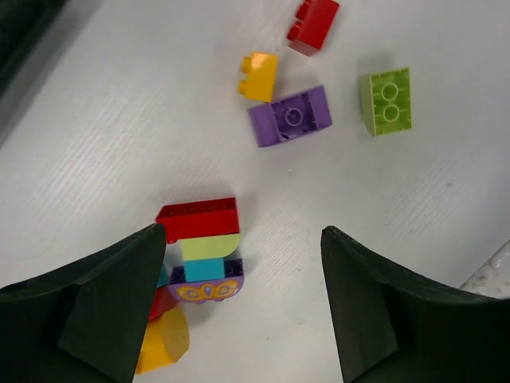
Dragging a cursor across the photo from the right edge to the left edge, which would it pass first, the lime green brick at (385, 91) or the purple lego at (291, 117)?
The lime green brick.
To push the lime green brick at (385, 91) toward the gripper, which side of it should your hand go on, right or left, as seen from the camera?
Right.
